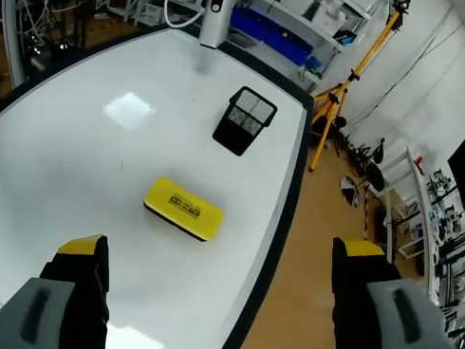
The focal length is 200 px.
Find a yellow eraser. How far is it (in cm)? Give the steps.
Location: (187, 211)
Edges: (150, 189), (218, 229)
Size in pixels = √((218 - 150)² + (229 - 189)²) = 79 px
True size ≈ 11.0 cm
Distance = focal length × true size / size in pixels = 200 × 11.0 / 79 = 27.8 cm
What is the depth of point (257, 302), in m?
0.243
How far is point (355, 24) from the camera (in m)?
1.421
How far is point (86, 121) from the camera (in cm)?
30.7
